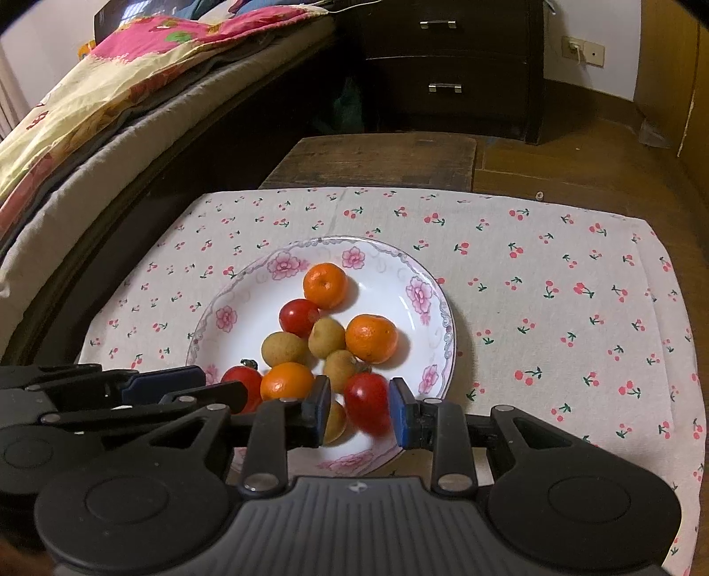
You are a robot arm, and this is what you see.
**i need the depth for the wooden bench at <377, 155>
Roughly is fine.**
41 cm.

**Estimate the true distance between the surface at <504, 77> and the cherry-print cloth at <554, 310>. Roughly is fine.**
Somewhere around 80 cm.

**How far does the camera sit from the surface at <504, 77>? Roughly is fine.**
The depth is 66 cm.

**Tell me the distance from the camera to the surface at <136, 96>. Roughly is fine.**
It's 31 cm away.

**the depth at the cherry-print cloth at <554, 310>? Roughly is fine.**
I'd say 22 cm.

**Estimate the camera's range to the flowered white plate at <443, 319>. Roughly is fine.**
The depth is 20 cm.

